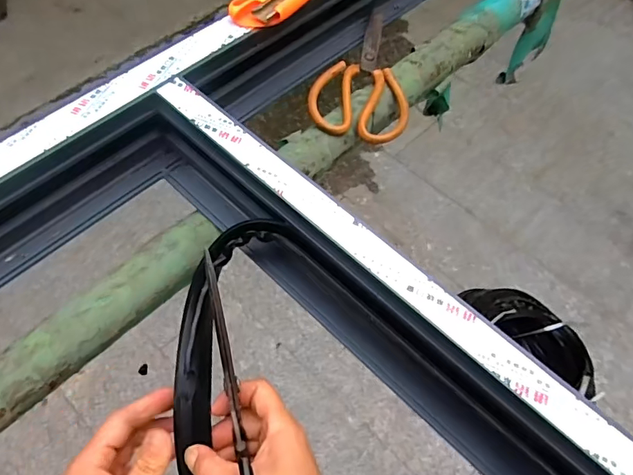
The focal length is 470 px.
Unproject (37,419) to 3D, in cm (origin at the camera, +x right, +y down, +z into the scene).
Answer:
(-81.0, 52.8, 126.1)

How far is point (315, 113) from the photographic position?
48.9cm

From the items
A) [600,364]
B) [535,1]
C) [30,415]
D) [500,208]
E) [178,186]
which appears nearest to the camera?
[178,186]

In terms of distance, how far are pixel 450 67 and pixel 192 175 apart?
0.34 m

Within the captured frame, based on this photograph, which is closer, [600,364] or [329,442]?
[329,442]

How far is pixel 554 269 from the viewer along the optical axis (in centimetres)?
176.6

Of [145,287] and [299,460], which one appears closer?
[299,460]

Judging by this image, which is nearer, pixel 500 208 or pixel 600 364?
pixel 600 364

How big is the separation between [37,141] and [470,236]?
1705 millimetres

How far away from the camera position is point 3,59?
194.5cm

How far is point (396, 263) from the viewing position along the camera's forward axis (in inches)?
12.94

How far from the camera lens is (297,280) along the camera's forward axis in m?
0.39

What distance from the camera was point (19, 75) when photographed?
6.357 ft

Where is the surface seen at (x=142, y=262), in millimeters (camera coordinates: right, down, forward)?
(-150, 22, 391)

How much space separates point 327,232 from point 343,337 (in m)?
0.09

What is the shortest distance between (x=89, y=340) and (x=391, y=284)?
23.8 cm

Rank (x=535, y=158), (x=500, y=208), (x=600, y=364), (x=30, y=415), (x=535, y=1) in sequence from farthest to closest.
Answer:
(x=535, y=158)
(x=500, y=208)
(x=600, y=364)
(x=30, y=415)
(x=535, y=1)

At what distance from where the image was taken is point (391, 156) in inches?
77.86

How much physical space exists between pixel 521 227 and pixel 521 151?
436 mm

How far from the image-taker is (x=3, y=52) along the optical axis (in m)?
1.96

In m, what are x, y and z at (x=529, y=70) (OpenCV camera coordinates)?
(0.885, -0.700, 2.175)

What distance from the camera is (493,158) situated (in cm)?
203.5

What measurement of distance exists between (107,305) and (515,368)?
296 mm
